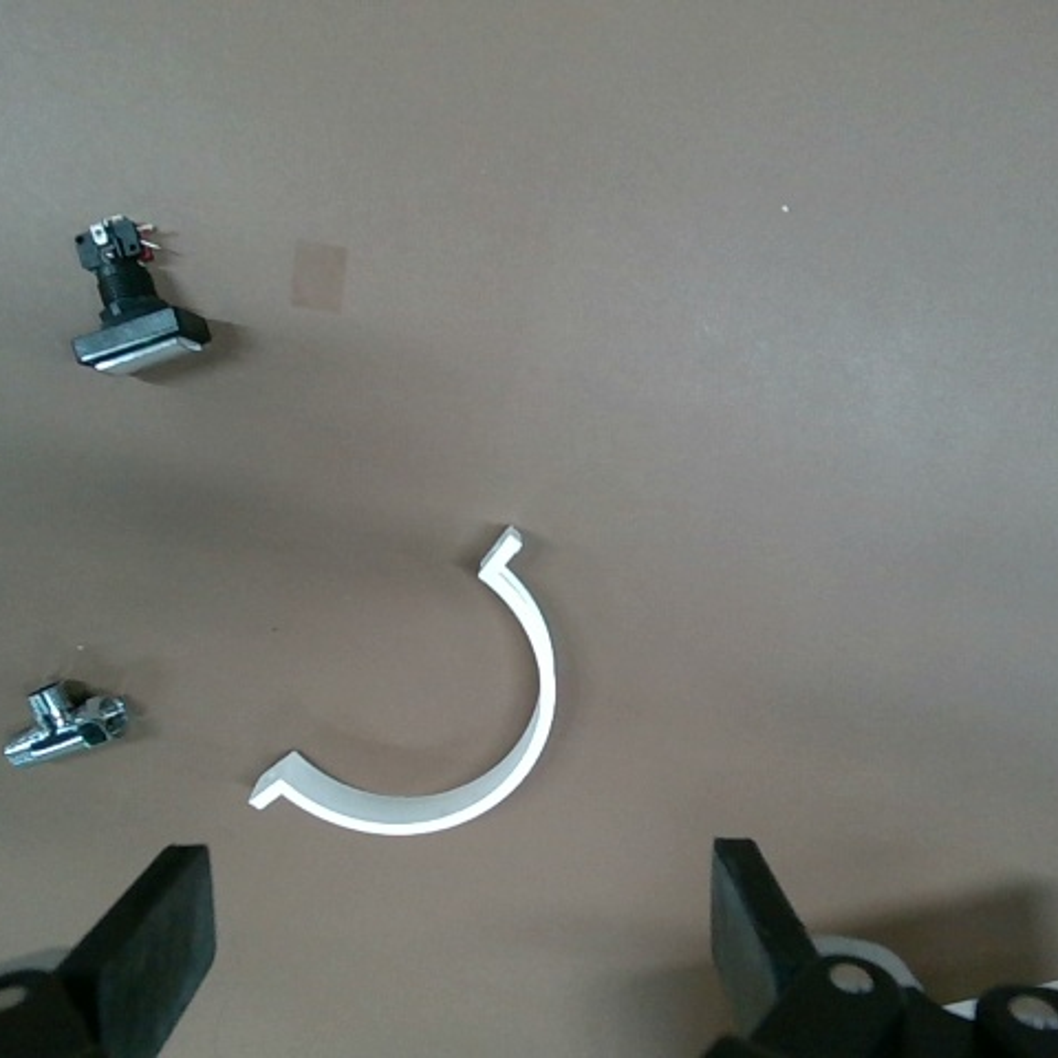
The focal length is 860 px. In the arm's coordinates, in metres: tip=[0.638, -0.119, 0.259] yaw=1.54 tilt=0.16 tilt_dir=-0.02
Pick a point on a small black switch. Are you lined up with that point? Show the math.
Small black switch: at (131, 307)
Going straight down, the gripper lands at: (498, 531)
Offset right in the image ≈ -0.159 m
Offset up in the image ≈ 0.110 m
Image right, in the arm's axes = (cos(yaw), sin(yaw)) = (cos(1.54), sin(1.54)) = (0.031, 1.000)
Image up, in the arm's axes = (-sin(yaw), cos(yaw)) = (-1.000, 0.031)
Move = offset right * image right + offset up * image up = -0.159 * (0.031, 1.000) + 0.110 * (-1.000, 0.031) = (-0.115, -0.156) m
Goal = tip + move = (0.638, -0.119) + (-0.115, -0.156) = (0.523, -0.275) m
Distance to move = sqrt((-0.115)^2 + (-0.156)^2) = 0.194 m
Lined up (within 0.02 m)? 0.194 >= 0.02, so no
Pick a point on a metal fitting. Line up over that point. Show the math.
Metal fitting: at (67, 724)
Going straight down, the gripper lands at: (498, 531)
Offset right in the image ≈ -0.219 m
Offset up in the image ≈ -0.092 m
Image right, in the arm's axes = (cos(yaw), sin(yaw)) = (cos(1.54), sin(1.54)) = (0.031, 1.000)
Image up, in the arm's axes = (-sin(yaw), cos(yaw)) = (-1.000, 0.031)
Move = offset right * image right + offset up * image up = -0.219 * (0.031, 1.000) + (-0.092) * (-1.000, 0.031) = (0.085, -0.222) m
Goal = tip + move = (0.638, -0.119) + (0.085, -0.222) = (0.723, -0.341) m
Distance to move = sqrt(0.085^2 + (-0.222)^2) = 0.238 m
Lined up to begin with (within 0.02 m)? 0.238 >= 0.02, so no
